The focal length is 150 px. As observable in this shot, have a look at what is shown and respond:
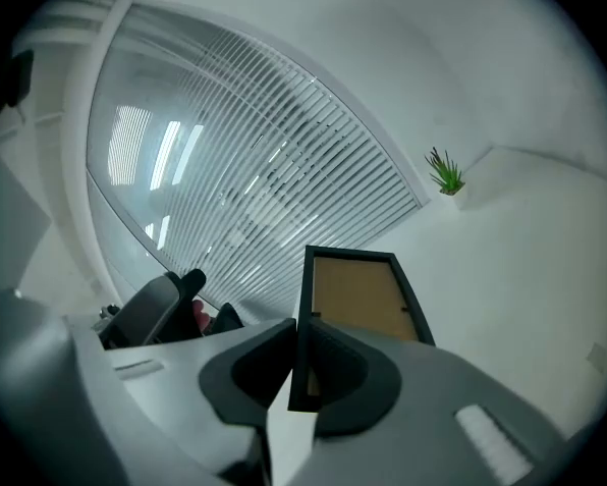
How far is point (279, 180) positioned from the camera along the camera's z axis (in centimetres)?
42.4

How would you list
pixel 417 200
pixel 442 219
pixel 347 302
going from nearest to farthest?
1. pixel 347 302
2. pixel 442 219
3. pixel 417 200

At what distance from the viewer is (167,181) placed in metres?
0.458

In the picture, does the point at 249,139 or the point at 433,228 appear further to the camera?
the point at 249,139

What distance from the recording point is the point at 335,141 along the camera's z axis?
1.143ft

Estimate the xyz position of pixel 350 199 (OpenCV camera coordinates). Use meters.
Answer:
(0.135, -0.125, 0.418)

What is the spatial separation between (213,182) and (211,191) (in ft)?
0.102

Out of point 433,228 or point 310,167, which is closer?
point 433,228

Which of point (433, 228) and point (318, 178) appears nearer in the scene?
point (433, 228)

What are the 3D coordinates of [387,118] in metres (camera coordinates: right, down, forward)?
(0.196, -0.288, 0.271)

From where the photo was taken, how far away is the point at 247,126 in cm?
35.2

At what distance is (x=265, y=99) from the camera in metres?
0.308

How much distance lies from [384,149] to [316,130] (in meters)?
0.177

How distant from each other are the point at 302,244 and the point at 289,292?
0.264 metres

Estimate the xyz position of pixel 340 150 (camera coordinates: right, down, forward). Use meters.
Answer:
(0.097, -0.241, 0.357)

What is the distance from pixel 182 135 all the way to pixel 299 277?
671 mm

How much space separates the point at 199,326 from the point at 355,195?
44.8 cm

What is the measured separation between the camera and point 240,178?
1.416 feet

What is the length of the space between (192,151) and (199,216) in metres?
0.240

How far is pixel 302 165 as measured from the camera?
15.52 inches

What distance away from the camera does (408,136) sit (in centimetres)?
28.0

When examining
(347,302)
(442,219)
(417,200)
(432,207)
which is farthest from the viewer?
(417,200)

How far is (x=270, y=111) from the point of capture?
0.327m
